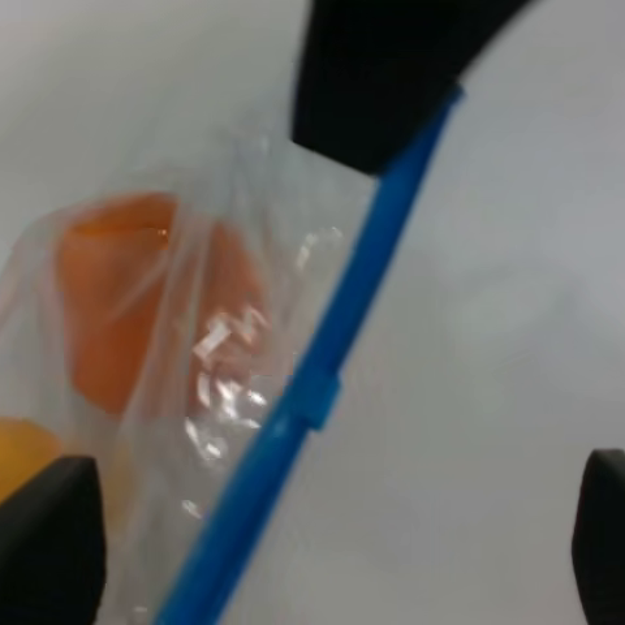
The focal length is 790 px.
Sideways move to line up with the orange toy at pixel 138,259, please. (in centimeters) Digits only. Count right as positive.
-7.1
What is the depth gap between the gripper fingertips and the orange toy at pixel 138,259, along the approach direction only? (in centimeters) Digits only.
18.2
